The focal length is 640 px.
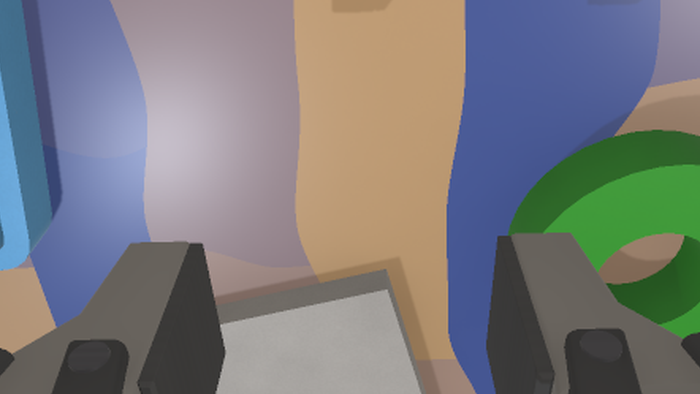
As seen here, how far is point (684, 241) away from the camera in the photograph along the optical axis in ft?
0.60

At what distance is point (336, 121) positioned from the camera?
16.7cm

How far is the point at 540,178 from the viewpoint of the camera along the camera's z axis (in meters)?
0.17

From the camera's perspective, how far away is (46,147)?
0.566 feet

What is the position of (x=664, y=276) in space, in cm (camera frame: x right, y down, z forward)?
(9.3, 2.4, 18.8)

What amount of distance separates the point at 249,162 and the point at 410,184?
4.4cm

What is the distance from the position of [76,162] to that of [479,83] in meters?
0.11

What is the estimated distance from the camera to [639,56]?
0.16m

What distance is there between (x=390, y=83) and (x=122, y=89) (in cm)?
6.7

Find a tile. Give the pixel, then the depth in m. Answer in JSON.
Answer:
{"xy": [319, 374], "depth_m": 0.202}

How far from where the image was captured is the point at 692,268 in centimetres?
17.9

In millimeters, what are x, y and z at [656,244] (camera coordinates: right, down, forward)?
(90, 14, 186)

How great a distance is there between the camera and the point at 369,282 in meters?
0.19

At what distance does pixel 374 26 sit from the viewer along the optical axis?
154 mm
